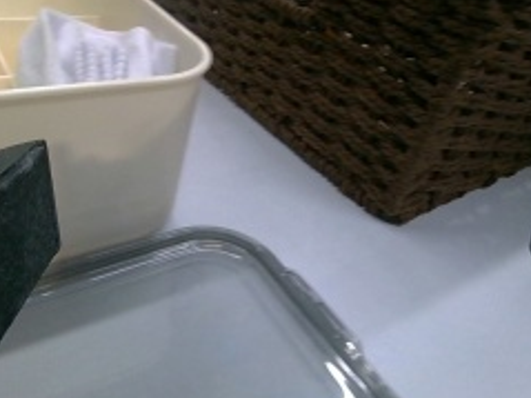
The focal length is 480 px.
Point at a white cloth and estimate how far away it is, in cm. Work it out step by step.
Location: (72, 52)
Opposite edges: (21, 47), (174, 47)
Span in pixels = 174 − 21 = 153 px
Physical span ≈ 5.8 cm
Depth = focal length × physical span ÷ span in pixels = 480 × 5.8 ÷ 153 = 18.2 cm
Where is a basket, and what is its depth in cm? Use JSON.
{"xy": [443, 34], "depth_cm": 18.6}
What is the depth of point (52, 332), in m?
0.16
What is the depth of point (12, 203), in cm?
7.3
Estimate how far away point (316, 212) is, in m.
0.23
